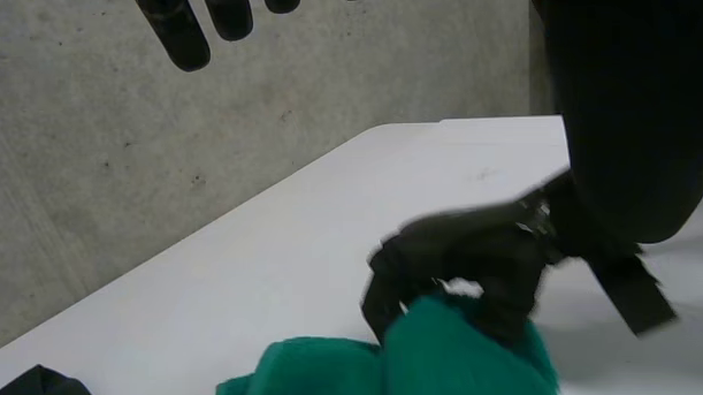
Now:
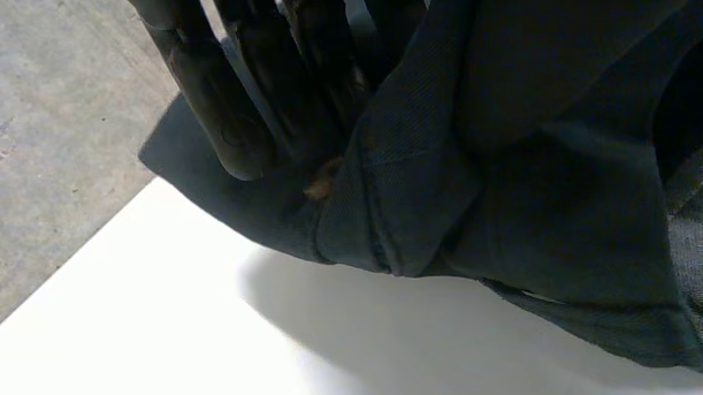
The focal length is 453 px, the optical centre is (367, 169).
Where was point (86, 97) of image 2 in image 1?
out of view
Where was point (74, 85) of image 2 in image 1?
out of view
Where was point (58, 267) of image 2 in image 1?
out of view
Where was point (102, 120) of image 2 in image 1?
out of view
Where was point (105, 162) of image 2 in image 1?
out of view
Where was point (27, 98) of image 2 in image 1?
out of view
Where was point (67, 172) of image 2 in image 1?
out of view
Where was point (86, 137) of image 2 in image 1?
out of view
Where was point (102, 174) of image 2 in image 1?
out of view
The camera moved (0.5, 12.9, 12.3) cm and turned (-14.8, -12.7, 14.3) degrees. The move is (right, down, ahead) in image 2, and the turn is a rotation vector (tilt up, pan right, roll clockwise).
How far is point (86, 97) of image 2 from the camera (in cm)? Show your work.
In image 1: out of view, so can't triangulate
Estimated depth: about 50.6 cm
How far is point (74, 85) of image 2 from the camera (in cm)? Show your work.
In image 1: out of view, so can't triangulate
Estimated depth: about 49.8 cm
